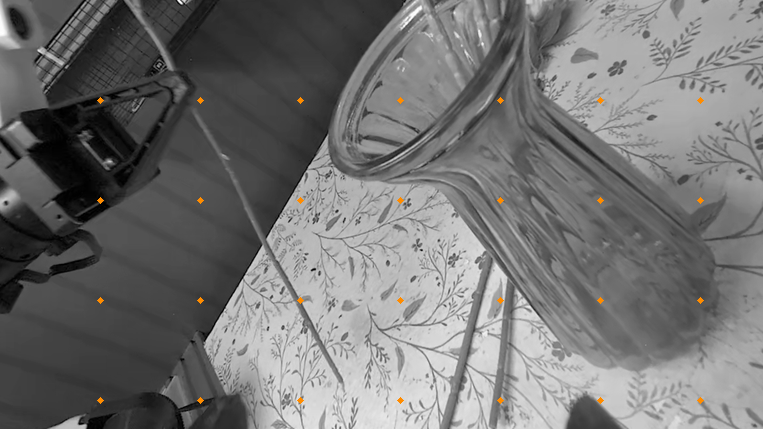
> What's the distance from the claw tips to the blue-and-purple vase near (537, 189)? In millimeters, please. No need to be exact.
Measured at the fingertips, my distance to the blue-and-purple vase near (537, 189) is 119 mm.
